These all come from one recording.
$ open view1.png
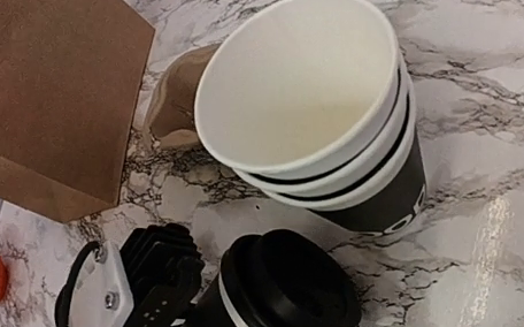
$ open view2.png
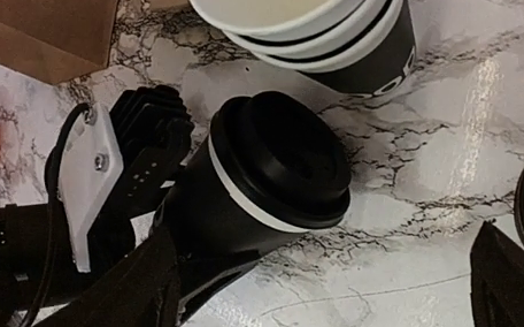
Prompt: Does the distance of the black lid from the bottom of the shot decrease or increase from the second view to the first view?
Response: Decrease.

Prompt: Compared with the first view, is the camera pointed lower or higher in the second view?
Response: Lower.

